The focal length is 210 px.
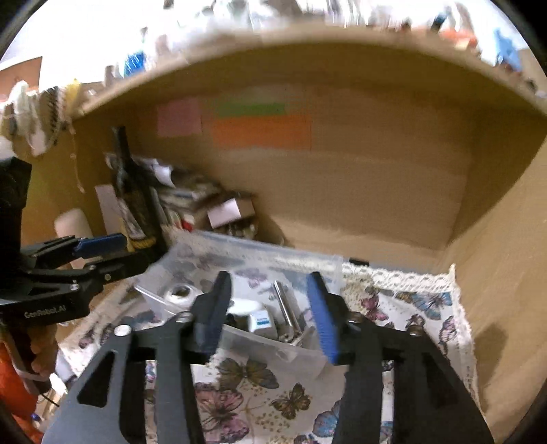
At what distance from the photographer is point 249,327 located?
242mm

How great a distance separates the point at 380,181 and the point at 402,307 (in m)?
0.222

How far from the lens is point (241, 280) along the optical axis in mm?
357

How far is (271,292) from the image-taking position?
1.091 feet

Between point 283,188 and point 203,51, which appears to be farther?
point 283,188

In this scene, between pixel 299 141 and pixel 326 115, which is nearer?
pixel 326 115

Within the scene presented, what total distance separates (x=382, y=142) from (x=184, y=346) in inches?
14.79

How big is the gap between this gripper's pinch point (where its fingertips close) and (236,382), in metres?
0.169

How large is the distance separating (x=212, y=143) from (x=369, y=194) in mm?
335

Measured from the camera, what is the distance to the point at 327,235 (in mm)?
425

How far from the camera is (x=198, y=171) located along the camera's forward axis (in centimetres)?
46.6

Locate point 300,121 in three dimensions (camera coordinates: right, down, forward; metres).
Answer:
(0.057, -0.187, 0.338)

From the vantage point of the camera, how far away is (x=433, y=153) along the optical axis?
0.267 m

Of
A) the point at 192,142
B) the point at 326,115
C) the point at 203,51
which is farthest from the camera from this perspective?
the point at 192,142

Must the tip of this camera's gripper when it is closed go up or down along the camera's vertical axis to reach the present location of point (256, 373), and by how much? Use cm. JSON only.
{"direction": "down", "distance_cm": 14.1}

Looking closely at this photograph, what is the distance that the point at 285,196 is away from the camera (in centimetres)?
42.1

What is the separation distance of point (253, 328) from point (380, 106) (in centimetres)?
38.2

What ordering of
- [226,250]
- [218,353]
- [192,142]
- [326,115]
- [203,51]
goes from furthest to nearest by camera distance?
1. [192,142]
2. [226,250]
3. [326,115]
4. [218,353]
5. [203,51]

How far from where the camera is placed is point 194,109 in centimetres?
39.0

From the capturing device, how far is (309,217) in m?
0.422

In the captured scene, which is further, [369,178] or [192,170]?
[192,170]

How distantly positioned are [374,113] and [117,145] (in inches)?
17.76

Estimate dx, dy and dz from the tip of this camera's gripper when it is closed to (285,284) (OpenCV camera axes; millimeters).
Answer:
(27, 61, 218)

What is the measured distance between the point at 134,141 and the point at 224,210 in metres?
0.358

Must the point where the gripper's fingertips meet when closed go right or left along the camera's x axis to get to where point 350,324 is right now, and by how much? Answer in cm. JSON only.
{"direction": "right", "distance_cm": 3.2}

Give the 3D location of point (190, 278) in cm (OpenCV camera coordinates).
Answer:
(-14.1, 9.4, 35.8)

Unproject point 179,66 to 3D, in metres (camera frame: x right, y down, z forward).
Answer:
(-0.092, -0.165, 0.156)
